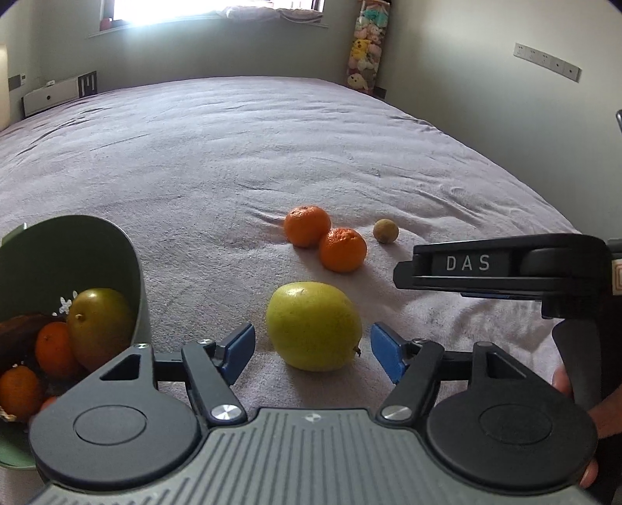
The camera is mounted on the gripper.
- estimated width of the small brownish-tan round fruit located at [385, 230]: 2.8 centimetres.
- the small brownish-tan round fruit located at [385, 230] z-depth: 30.7 centimetres.
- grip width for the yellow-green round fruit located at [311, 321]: 6.5 centimetres.
